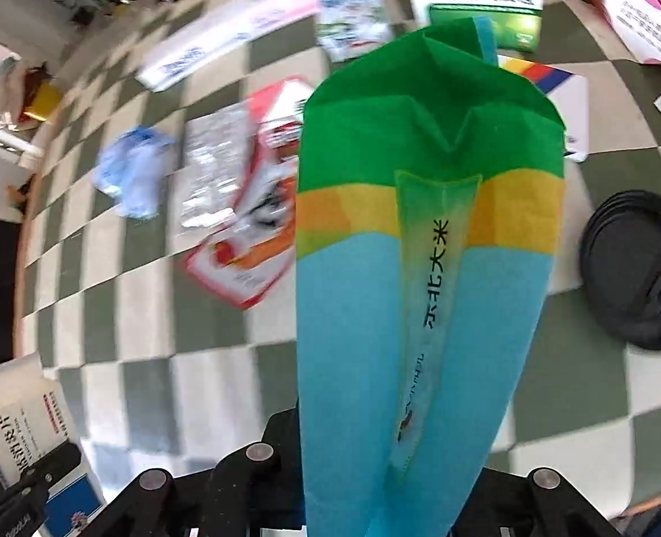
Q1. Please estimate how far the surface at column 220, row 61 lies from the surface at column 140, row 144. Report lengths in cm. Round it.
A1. Around 12 cm, point to point.

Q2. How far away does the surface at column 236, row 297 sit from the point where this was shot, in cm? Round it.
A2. Looks like 23 cm.

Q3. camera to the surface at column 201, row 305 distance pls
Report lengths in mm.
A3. I'd estimate 241 mm.

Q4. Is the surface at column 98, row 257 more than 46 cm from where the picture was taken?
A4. Nope

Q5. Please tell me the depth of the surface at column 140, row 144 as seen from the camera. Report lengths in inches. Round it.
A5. 11 in, roughly.

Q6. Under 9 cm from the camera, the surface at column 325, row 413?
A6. Yep

